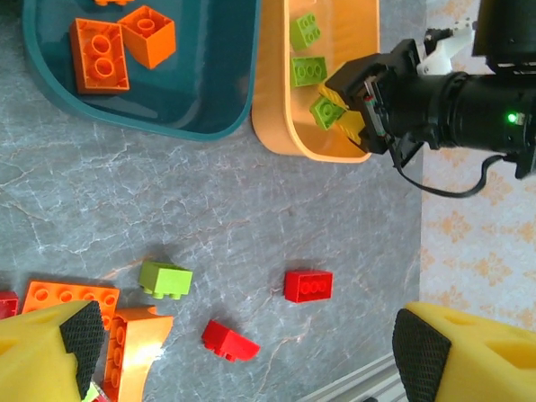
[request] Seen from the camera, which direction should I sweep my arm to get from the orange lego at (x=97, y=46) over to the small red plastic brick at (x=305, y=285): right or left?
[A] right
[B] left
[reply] A
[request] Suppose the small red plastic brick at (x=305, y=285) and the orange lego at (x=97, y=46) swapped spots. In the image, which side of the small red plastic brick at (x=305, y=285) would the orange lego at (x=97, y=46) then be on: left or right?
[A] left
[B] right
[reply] B
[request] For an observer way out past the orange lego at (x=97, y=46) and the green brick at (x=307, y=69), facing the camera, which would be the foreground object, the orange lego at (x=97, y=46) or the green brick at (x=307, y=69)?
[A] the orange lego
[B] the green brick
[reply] B
